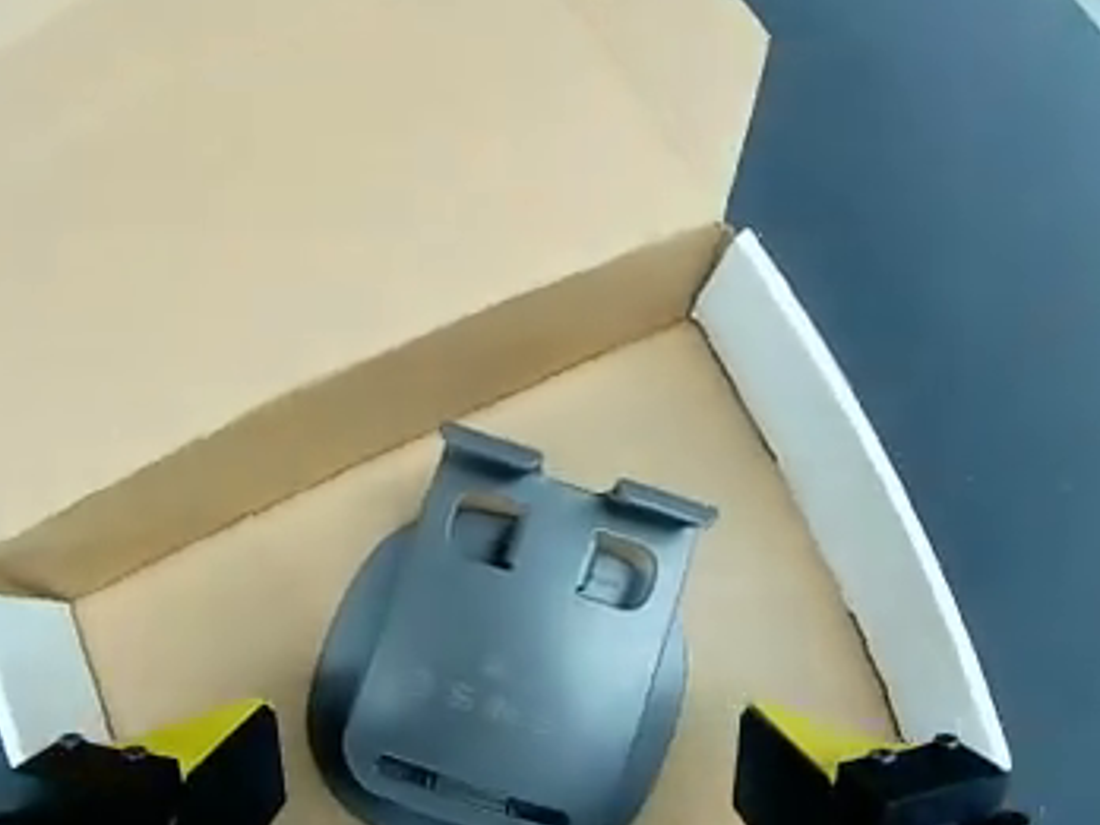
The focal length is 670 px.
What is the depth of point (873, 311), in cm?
17.4
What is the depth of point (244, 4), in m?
0.122
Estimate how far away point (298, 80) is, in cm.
12.1
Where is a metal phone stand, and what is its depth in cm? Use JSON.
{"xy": [507, 684], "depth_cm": 12.8}
